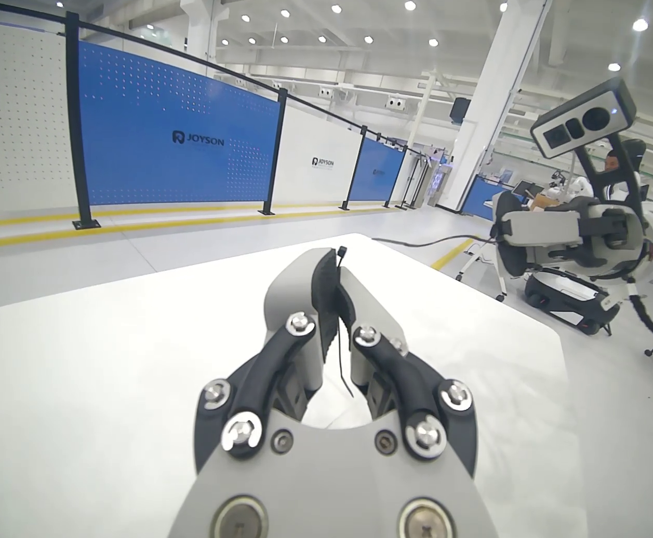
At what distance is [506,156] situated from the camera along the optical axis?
4679mm

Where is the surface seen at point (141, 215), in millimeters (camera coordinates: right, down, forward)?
(-1450, -420, 1919)

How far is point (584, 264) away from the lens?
0.501 ft

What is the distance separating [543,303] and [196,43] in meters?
6.123

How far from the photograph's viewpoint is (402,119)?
16.577 feet

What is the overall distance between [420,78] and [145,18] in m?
4.915

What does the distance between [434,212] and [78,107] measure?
15.762 ft

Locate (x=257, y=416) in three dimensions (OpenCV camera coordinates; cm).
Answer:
(-1.7, 3.7, 6.2)

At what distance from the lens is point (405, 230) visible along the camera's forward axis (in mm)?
3391

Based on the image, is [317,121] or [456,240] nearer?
[317,121]

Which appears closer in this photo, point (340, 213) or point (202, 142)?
point (202, 142)

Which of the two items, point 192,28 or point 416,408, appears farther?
point 192,28

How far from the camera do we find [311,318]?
0.282 ft

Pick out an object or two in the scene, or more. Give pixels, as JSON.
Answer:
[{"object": "thin black plastic zip tie", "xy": [340, 352]}]

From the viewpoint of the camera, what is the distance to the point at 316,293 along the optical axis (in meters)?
0.098

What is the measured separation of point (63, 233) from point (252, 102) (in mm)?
1629

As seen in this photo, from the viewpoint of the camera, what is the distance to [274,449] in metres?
0.058

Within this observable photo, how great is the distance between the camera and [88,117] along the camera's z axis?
1.389 meters
